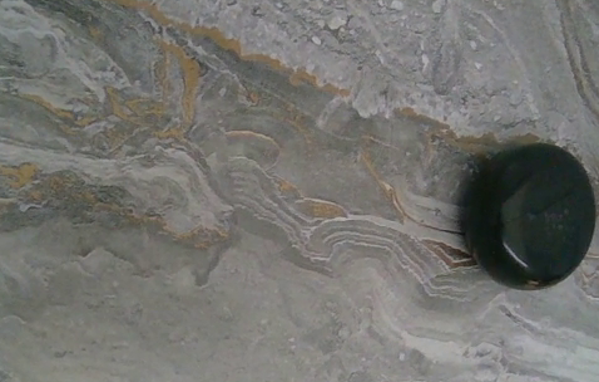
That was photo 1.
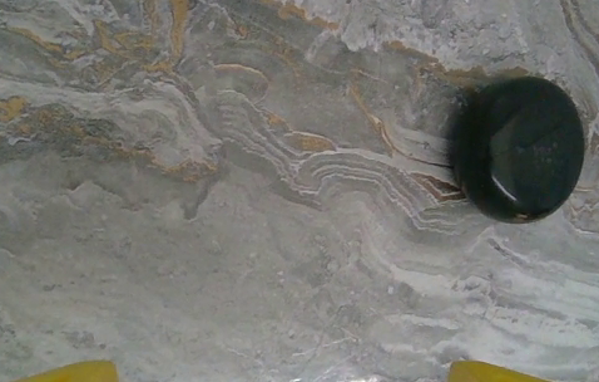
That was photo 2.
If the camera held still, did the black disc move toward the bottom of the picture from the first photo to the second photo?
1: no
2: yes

1

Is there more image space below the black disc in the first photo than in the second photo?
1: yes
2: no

2

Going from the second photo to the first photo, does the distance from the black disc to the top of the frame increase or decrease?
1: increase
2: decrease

1

